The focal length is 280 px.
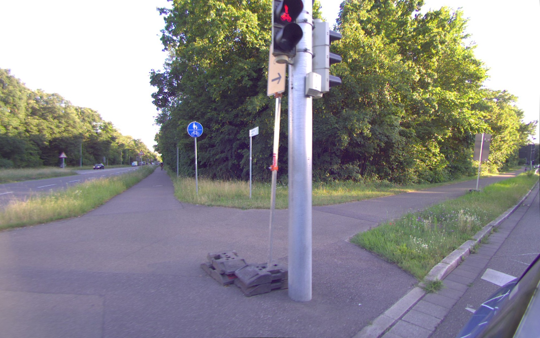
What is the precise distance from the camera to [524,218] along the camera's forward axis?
8005 millimetres

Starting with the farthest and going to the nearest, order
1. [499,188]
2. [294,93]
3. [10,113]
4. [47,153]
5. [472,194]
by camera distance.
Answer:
[47,153], [10,113], [499,188], [472,194], [294,93]

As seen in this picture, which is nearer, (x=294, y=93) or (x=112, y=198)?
(x=294, y=93)

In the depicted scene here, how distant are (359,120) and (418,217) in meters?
7.16

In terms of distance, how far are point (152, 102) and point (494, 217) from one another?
83.1 feet

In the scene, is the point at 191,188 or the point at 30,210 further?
the point at 191,188

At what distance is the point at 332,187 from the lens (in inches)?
548

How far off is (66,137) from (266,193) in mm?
78238

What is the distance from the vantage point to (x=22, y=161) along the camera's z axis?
60198 millimetres

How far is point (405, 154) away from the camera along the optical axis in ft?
59.0

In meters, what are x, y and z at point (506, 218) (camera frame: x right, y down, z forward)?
(6.89, 1.45, 8.03)

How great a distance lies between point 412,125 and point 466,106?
488 centimetres

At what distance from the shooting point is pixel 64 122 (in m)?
70.5

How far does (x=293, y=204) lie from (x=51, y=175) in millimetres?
29891

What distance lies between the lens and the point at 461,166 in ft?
85.5

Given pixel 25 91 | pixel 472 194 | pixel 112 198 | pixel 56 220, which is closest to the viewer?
pixel 56 220

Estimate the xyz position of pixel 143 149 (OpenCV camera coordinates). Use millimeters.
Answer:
(-17894, -2277, 40691)

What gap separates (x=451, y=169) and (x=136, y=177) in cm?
2769

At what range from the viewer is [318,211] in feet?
27.7

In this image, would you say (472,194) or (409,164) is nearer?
(472,194)

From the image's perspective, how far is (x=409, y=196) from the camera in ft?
41.1

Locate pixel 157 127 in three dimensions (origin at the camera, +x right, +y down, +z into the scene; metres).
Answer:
(-13.53, -4.53, 34.65)

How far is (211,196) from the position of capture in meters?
10.2
